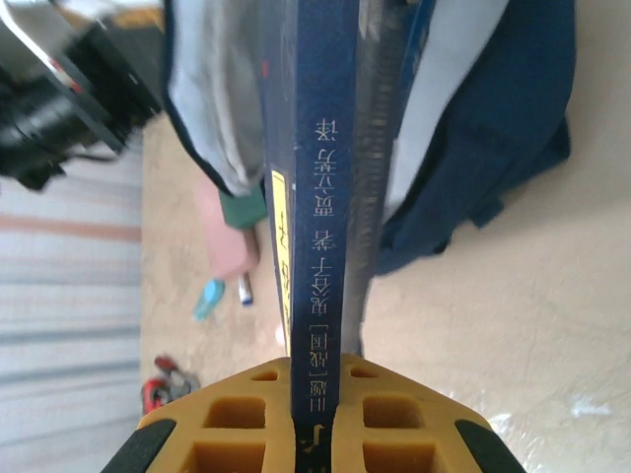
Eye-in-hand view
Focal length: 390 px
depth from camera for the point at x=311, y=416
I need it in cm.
The distance between the lens and the point at x=311, y=416 is 6.6 cm.
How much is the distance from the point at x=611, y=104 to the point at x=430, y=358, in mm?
Between the point at x=611, y=104 and the point at x=430, y=358, the distance is 218 mm.
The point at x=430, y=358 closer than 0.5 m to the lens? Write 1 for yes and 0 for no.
1
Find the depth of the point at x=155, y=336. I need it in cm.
Relative to the camera, the point at x=155, y=336 sits at a depth of 77.5 cm.
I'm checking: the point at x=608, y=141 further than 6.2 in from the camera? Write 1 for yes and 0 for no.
1
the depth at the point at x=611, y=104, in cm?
Relative to the camera, the point at x=611, y=104 sits at a depth of 23.9 cm.
